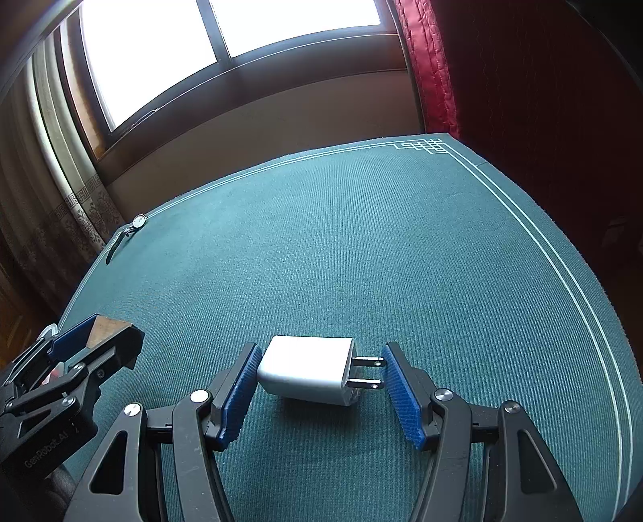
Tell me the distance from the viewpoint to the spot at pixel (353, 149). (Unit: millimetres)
338
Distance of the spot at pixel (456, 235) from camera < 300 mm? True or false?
True
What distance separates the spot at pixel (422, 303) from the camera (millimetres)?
140
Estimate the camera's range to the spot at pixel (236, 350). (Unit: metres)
0.148
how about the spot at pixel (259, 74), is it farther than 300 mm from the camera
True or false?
True
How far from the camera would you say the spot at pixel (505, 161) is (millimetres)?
328
